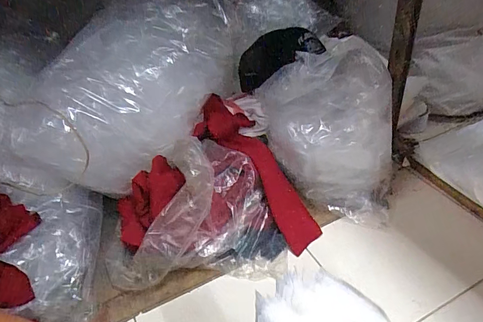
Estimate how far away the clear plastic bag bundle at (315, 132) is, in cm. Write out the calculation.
Edge pixels: (353, 36), (355, 222)
Real size ~ 33.8 cm
Apparent size = sqrt((355 - 353)**2 + (222 - 36)**2) = 186 px
Focal length ~ 360 px
Depth = focal length * real size / apparent size = 360 * 33.8 / 186 = 65.4 cm
